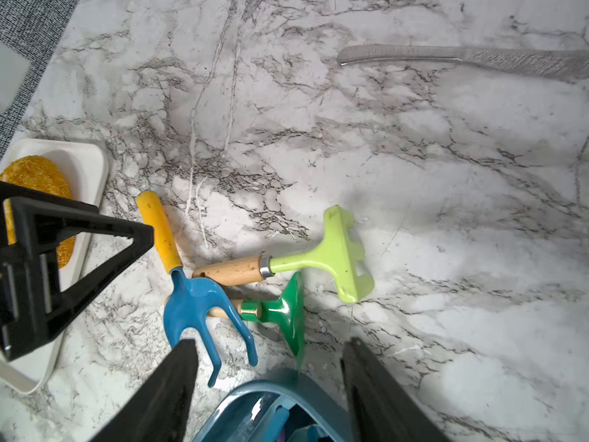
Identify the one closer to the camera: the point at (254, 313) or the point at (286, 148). The point at (254, 313) is the nearer one.
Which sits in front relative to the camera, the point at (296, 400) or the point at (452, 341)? The point at (296, 400) sits closer.
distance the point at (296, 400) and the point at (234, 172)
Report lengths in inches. ~8.4 inches
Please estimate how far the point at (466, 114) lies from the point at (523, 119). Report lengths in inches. About 1.6 inches apart.
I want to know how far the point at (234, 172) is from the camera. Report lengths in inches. About 11.2 inches.
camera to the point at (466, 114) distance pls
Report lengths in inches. Estimated at 9.6 inches.
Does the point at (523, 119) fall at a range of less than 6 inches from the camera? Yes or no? no
